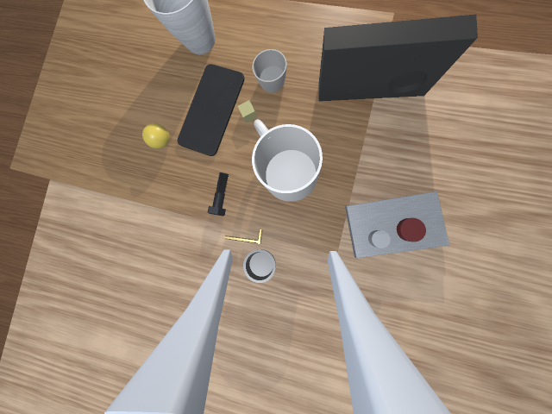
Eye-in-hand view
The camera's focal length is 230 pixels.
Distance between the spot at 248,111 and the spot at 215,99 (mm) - 69 mm
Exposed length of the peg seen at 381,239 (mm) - 18 mm
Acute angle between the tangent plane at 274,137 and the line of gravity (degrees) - 0°
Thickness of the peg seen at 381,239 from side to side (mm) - 24 mm
